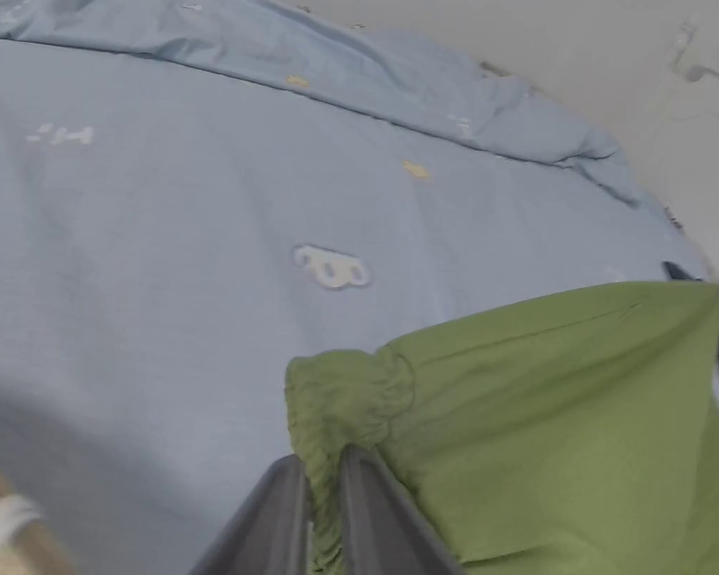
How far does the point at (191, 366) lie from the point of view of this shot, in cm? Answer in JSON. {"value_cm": 15}
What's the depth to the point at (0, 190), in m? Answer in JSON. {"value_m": 0.15}
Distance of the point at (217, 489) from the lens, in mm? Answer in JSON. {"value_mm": 125}
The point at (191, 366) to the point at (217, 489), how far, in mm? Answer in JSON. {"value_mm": 54}
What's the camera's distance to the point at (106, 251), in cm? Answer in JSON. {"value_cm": 17}
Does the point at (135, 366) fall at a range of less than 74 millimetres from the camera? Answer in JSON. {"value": false}
